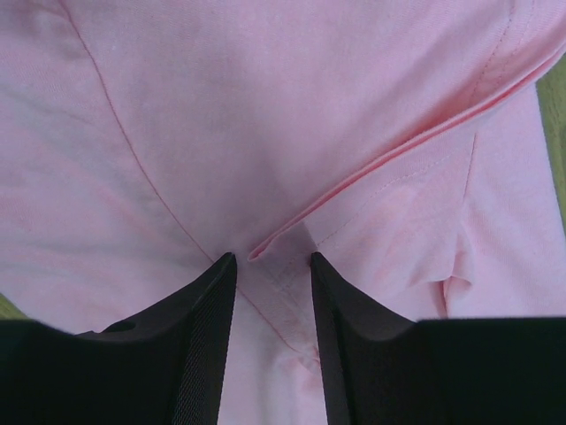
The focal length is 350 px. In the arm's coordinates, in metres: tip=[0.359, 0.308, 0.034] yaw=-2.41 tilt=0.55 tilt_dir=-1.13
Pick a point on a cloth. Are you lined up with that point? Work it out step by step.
Cloth: at (178, 133)
Spot straight below the gripper: (272, 260)
Error right in the picture ~ -0.033 m
Error up in the picture ~ 0.053 m
Picture right, in the arm's axes = (cos(yaw), sin(yaw)) = (cos(-2.41), sin(-2.41)) = (-0.744, -0.668)
Picture up, in the arm's axes = (-sin(yaw), cos(yaw)) = (0.668, -0.744)
Move = error right * picture right + error up * picture up = -0.033 * (-0.744, -0.668) + 0.053 * (0.668, -0.744) = (0.060, -0.017) m
Goal = tip + move = (0.359, 0.308) + (0.060, -0.017) = (0.419, 0.291) m
Length of the move = sqrt(0.060**2 + (-0.017)**2) = 0.062 m
Lined up (within 0.02 m)? 0.062 >= 0.02, so no
